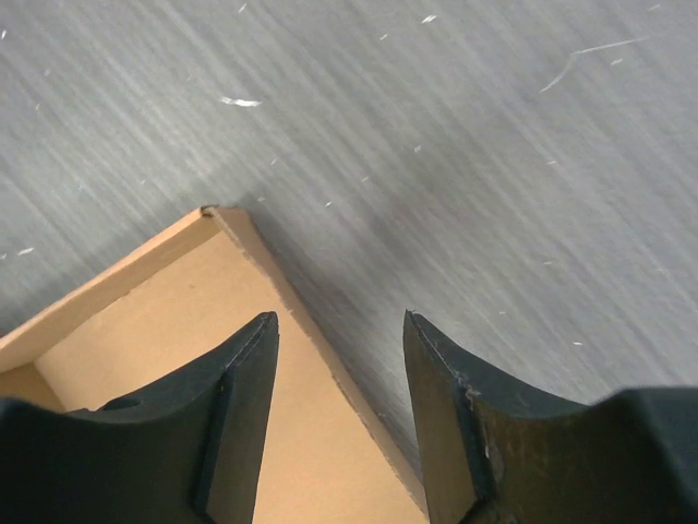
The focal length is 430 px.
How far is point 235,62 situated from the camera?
0.26 meters

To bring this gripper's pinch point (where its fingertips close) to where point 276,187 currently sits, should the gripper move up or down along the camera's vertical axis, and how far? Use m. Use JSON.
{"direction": "up", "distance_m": 0.067}

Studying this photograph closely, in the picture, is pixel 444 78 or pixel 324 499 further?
pixel 324 499

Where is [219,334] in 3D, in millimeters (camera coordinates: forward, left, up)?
(277, 80, -44)

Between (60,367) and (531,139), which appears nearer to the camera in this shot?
(531,139)

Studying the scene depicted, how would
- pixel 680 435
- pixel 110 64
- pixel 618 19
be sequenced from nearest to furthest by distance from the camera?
pixel 680 435
pixel 618 19
pixel 110 64

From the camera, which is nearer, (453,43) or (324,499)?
(453,43)

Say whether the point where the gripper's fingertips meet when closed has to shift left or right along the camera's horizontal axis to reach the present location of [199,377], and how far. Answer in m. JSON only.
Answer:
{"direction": "left", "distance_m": 0.028}

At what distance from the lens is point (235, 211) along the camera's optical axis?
249 millimetres

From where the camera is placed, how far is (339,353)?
0.27 metres

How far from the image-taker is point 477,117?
0.25 metres

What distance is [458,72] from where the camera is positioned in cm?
25.2

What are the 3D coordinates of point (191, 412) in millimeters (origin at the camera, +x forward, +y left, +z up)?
(69, 24, -23)

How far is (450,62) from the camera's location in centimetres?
25.1

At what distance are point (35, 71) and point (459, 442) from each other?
1.081 ft

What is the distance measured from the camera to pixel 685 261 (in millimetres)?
252

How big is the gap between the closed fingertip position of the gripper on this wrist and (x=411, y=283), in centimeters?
12.4

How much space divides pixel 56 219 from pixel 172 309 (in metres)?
0.10

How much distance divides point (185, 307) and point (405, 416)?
0.16m

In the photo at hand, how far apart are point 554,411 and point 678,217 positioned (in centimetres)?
25.2

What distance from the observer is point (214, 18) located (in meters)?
0.26

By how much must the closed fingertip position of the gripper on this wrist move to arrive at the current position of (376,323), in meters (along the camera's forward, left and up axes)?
(0.120, -0.023, -0.018)

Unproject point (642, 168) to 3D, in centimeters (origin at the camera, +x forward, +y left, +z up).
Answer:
(24.9, -17.6, 5.8)

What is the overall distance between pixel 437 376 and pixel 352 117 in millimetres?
203

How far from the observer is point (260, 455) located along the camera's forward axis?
11.6cm

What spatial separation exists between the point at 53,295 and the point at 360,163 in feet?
0.72

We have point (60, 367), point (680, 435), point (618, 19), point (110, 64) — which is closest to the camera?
point (680, 435)
